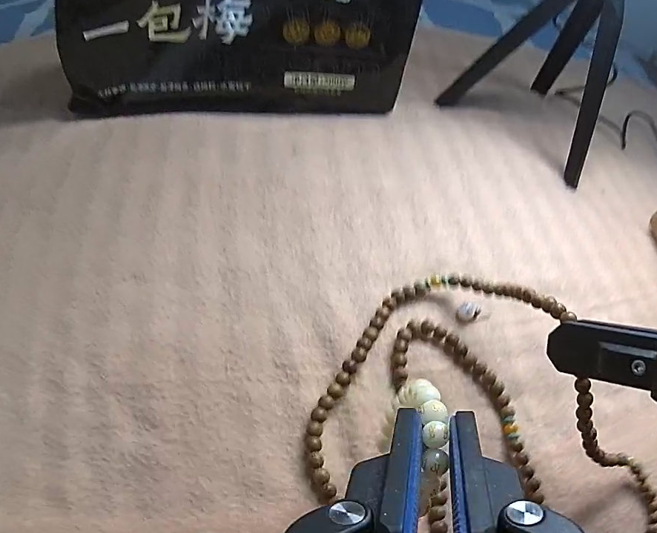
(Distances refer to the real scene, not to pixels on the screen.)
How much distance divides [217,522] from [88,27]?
0.277 m

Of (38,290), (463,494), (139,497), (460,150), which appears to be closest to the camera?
(463,494)

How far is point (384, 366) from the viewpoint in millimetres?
200

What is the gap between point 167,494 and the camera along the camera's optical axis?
15.5 cm

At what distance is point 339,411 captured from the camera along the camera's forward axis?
0.185 meters

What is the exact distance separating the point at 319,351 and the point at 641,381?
132mm

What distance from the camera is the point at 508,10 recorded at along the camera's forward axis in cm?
54.8

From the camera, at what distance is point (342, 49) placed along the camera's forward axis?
27.2 cm

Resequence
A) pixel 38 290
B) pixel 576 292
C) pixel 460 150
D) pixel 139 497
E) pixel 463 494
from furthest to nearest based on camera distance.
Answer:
1. pixel 460 150
2. pixel 576 292
3. pixel 38 290
4. pixel 139 497
5. pixel 463 494

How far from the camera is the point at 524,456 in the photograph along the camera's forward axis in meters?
0.177

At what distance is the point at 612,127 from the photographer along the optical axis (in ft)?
1.240

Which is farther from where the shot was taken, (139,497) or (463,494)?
(139,497)

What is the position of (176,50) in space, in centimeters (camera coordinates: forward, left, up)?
(25.9, 10.3, 13.7)

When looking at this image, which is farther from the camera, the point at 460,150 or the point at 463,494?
the point at 460,150

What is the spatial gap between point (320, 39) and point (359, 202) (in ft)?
0.365

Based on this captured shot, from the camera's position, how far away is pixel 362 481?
9.0cm

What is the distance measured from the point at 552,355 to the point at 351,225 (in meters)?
0.130

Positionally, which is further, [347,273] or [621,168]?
[621,168]

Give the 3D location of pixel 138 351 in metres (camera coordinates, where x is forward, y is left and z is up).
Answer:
(0.188, 0.086, -0.035)

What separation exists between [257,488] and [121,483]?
57mm

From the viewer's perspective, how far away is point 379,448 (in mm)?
177

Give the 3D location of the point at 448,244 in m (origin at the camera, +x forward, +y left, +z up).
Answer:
(0.248, -0.066, 0.013)

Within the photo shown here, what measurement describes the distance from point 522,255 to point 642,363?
145mm
